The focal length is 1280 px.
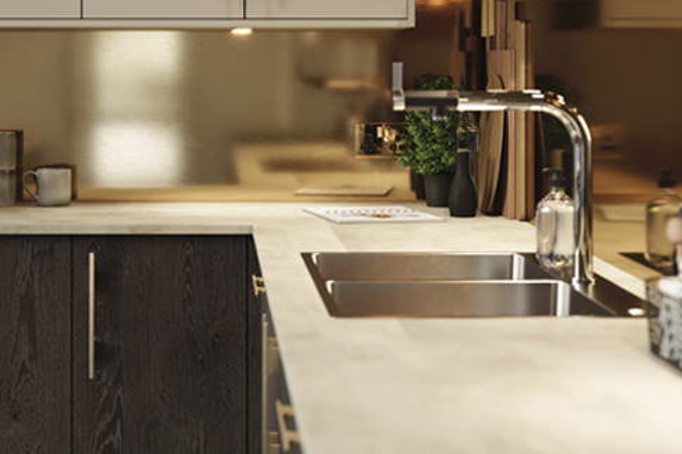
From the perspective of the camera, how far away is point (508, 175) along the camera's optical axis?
3.32 meters

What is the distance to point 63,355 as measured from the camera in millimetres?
3113

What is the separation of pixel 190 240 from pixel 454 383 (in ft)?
5.79

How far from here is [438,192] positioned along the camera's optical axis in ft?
11.8

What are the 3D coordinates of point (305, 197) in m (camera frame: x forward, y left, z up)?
(3.77, 0.11, 0.09)

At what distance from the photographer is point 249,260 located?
3.15 m

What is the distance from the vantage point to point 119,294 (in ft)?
10.2

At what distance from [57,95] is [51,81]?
45 mm

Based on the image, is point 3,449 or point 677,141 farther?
point 3,449

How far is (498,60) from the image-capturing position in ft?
10.9

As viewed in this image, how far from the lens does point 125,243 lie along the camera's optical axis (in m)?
3.12

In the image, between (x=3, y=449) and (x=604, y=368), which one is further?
(x=3, y=449)

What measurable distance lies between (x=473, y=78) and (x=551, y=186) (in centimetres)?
129

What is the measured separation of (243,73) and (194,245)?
779mm

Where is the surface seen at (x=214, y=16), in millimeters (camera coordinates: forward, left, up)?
(3353, 333, 557)

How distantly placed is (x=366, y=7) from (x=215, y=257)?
806 millimetres

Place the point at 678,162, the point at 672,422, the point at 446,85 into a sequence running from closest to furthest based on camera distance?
the point at 672,422
the point at 678,162
the point at 446,85

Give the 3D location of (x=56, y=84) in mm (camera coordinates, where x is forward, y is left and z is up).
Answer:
(3678, 830, 416)

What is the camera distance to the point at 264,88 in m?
3.74

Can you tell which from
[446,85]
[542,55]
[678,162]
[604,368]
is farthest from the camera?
[446,85]

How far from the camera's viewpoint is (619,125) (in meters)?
2.46

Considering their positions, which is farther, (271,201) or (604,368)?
(271,201)

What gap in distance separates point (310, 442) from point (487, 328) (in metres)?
0.62
